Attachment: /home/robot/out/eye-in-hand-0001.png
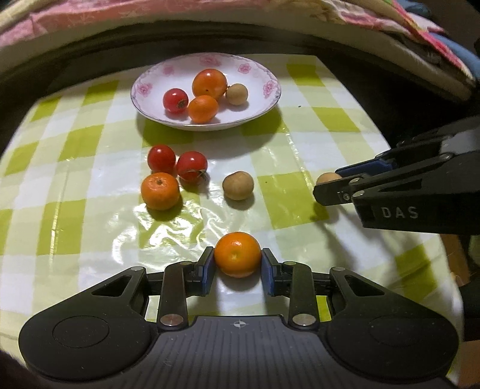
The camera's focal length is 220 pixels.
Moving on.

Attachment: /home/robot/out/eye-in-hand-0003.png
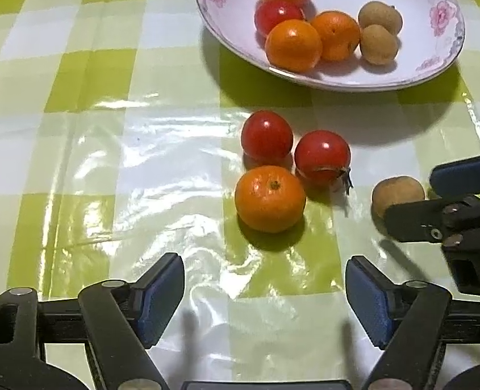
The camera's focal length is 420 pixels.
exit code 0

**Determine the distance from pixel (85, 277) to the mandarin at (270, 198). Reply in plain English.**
The Euclidean distance from pixel (85, 277) to the mandarin at (270, 198) measures 0.098 meters.

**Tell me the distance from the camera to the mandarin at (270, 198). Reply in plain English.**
Measured from the camera, the mandarin at (270, 198) is 0.194 meters away.

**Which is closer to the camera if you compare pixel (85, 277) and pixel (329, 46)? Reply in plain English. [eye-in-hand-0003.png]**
When pixel (85, 277) and pixel (329, 46) are compared by distance to the camera, the closer is pixel (85, 277).

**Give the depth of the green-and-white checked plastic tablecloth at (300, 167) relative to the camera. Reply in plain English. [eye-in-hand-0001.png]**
From where the picture was taken, the green-and-white checked plastic tablecloth at (300, 167) is about 0.228 meters away.

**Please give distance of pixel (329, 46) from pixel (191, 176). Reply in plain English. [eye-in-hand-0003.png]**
The 3D distance between pixel (329, 46) and pixel (191, 176) comes to 0.113 meters.

